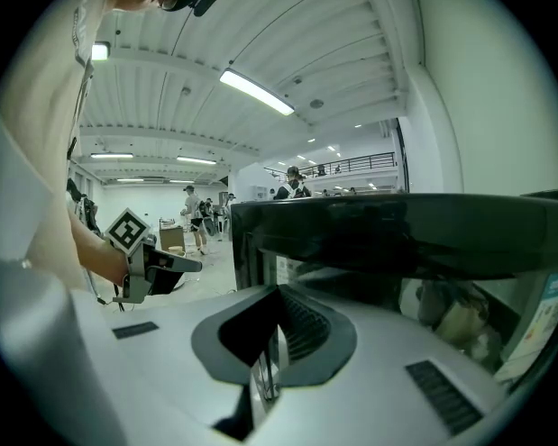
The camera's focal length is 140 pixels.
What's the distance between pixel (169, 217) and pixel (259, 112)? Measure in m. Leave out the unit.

5.55

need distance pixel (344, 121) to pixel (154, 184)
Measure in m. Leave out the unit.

6.95

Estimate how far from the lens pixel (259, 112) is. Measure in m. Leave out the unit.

2.10

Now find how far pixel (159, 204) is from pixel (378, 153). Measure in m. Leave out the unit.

10.35

